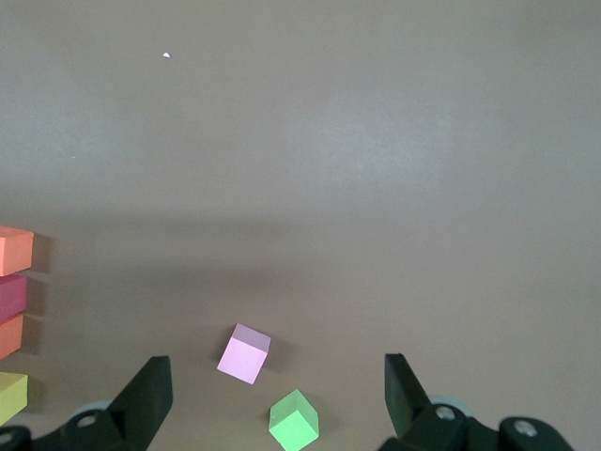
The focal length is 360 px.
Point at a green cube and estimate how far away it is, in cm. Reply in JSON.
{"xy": [293, 417], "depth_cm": 58.6}
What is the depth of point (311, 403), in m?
0.64
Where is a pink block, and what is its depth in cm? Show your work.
Position in the image: (13, 286)
Edges: (13, 274), (13, 315)
Apparent size = 315 − 274 = 41 px
Actual size ≈ 6.8 cm
Depth = focal length × actual size ÷ apparent size = 360 × 6.8 ÷ 41 = 59.7 cm
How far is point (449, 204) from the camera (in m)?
0.59
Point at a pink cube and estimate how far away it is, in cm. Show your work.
Position in the image: (247, 349)
Edges: (234, 377), (255, 331)
Apparent size = √((255 − 234)² + (377 − 331)²) = 51 px
Actual size ≈ 7.9 cm
Depth = focal length × actual size ÷ apparent size = 360 × 7.9 ÷ 51 = 55.8 cm
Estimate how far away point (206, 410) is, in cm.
64.7
